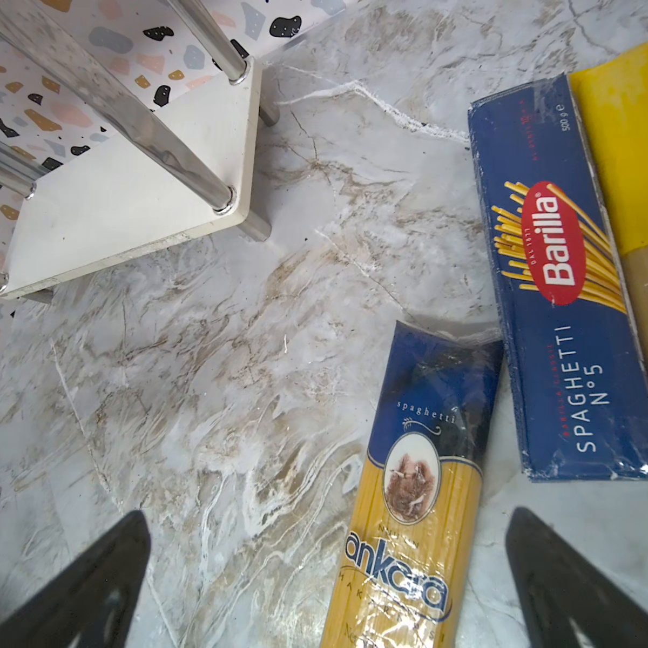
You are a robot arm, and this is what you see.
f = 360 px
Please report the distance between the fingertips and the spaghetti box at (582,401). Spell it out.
Seven inches
